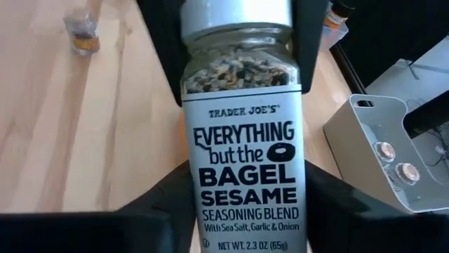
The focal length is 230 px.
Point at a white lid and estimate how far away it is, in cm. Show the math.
Pixel: (206, 14)
Edge pixels: (181, 20), (291, 12)
Size in pixels = √((291 - 181)² + (20 - 12)²) = 110 px
Physical size ≈ 3.8 cm
Depth = focal length × physical size / size in pixels = 230 × 3.8 / 110 = 7.9 cm
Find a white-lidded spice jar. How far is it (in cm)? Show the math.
Pixel: (240, 85)
Edge pixels: (185, 129), (302, 123)
Size in pixels = √((302 - 185)² + (129 - 123)²) = 117 px
Physical size ≈ 4.0 cm
Depth = focal length × physical size / size in pixels = 230 × 4.0 / 117 = 7.9 cm
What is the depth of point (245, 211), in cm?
8.0
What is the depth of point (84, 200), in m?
0.263
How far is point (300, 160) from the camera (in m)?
0.078
